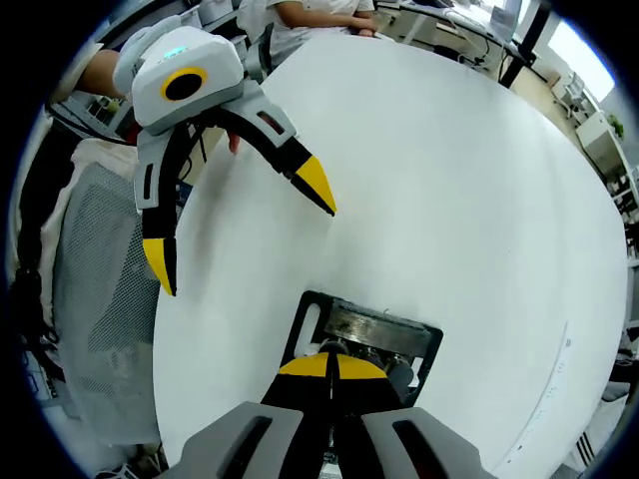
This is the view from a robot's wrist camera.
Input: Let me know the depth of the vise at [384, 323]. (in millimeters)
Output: 144 mm.
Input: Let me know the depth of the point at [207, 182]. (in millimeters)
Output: 223 mm.
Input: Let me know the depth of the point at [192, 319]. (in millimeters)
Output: 198 mm.
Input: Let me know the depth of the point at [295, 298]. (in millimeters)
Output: 194 mm.
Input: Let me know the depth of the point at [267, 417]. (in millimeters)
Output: 50 mm.
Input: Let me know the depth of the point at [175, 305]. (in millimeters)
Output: 202 mm.
